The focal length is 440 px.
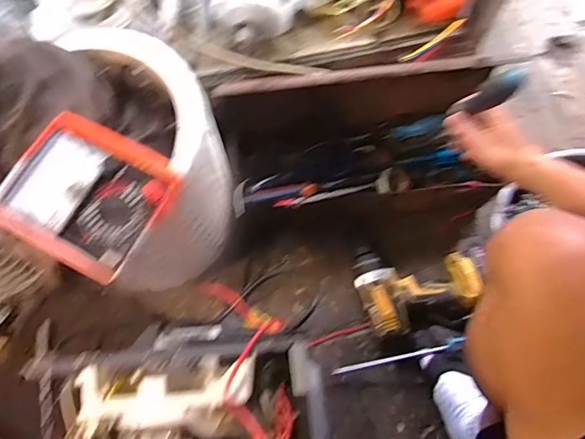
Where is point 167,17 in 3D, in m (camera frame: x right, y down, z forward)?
(-0.192, -0.310, 0.667)

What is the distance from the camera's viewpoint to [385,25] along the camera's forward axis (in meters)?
0.765

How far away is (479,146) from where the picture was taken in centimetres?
60.5

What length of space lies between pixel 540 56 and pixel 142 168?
35.83 inches

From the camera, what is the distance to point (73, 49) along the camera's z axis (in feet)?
1.784

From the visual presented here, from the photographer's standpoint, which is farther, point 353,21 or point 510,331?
point 353,21

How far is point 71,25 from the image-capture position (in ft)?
2.096

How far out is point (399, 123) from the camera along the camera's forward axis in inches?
32.59

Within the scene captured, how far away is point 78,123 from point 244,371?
31.4cm

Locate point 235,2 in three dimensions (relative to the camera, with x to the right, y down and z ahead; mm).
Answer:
(-89, -336, 681)

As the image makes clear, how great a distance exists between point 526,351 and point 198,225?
1.324ft

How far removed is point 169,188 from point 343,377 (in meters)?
0.502

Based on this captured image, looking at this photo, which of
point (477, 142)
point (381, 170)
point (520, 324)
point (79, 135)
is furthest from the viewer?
point (381, 170)

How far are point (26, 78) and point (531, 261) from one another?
559 mm

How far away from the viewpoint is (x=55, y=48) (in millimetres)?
521

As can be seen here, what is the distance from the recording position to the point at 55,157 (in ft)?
1.517

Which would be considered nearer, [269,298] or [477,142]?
[477,142]

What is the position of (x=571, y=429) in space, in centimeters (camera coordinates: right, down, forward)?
(23.9, 18.0, 39.3)

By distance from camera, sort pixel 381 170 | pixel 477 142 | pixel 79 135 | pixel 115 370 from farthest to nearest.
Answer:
pixel 381 170 > pixel 477 142 > pixel 79 135 > pixel 115 370

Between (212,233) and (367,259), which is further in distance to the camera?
(367,259)

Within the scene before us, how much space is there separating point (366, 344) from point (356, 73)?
0.453m

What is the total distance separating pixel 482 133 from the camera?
600 mm

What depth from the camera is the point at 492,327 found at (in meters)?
0.455
